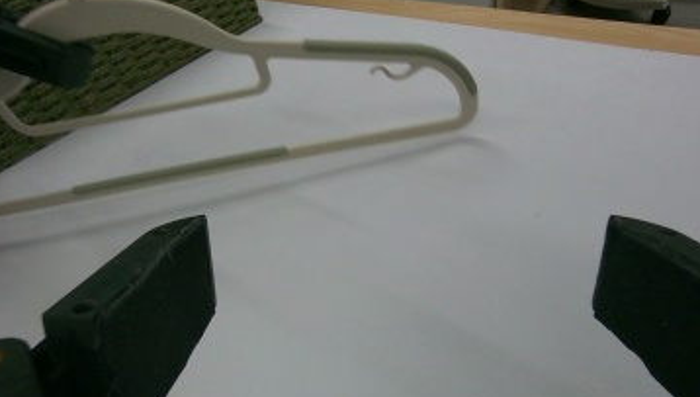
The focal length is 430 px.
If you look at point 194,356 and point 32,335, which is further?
point 32,335

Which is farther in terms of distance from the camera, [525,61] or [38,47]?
[525,61]

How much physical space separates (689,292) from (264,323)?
19.1cm

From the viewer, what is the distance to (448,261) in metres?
0.231

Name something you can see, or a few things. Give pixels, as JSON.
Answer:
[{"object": "hanger", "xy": [382, 53]}]

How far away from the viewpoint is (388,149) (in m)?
0.311

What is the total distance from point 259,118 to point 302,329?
0.710ft

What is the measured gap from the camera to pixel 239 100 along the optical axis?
404 mm

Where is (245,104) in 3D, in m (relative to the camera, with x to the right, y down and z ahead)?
(-0.096, -0.087, 0.397)

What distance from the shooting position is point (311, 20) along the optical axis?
0.519 metres

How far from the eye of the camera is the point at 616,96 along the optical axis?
1.007 ft

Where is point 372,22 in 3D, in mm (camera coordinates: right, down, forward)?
(26, -199, 481)

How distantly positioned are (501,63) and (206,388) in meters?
0.334

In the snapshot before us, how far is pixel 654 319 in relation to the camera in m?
0.077

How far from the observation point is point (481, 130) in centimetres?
30.7

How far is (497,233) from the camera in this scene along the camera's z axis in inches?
9.35

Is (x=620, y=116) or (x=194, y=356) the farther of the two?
(x=620, y=116)

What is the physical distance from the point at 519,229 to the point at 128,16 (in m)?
0.244
